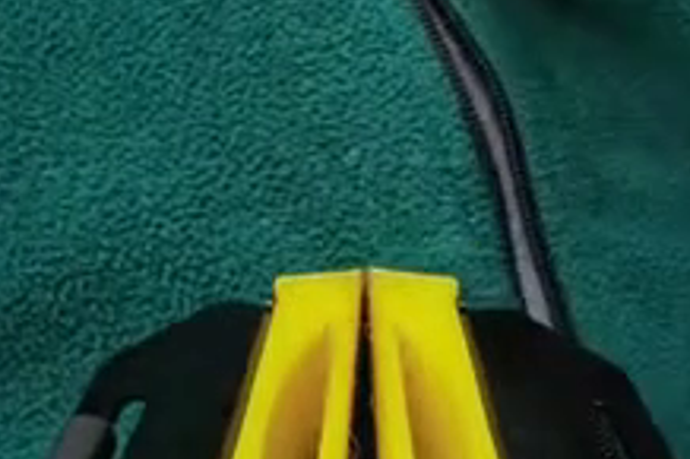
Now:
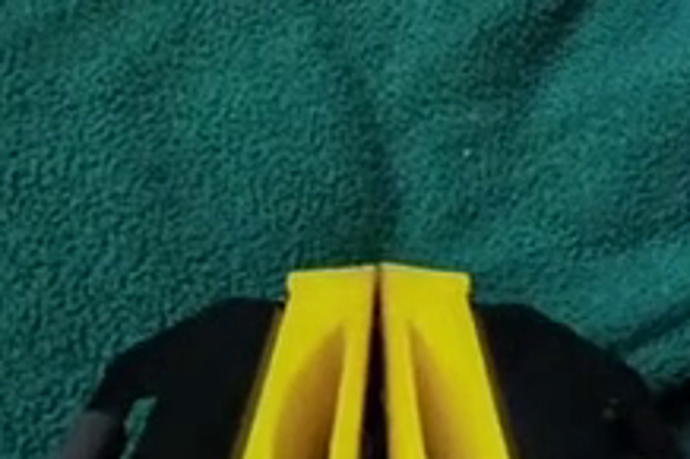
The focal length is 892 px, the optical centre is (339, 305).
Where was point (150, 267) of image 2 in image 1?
out of view
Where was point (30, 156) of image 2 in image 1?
out of view
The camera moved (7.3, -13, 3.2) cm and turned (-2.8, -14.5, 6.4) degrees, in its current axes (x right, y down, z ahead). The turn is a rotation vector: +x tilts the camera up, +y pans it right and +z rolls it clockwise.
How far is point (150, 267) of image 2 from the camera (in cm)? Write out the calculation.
Match in image 1: out of view, so can't triangulate
Depth by eye ~ 17.5 cm
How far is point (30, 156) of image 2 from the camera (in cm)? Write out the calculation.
Match in image 1: out of view, so can't triangulate
Depth by eye ~ 17.8 cm
